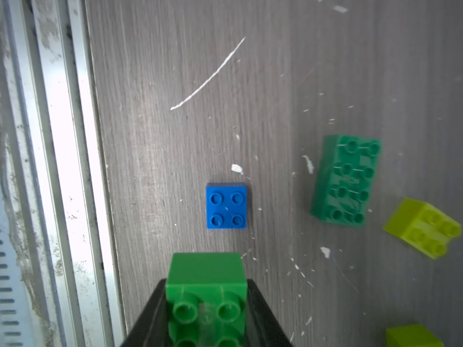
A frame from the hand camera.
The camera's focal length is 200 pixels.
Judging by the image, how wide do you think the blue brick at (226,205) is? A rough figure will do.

about 31mm

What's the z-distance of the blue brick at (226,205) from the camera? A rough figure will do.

about 153mm

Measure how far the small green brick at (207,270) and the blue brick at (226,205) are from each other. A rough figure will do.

about 78mm

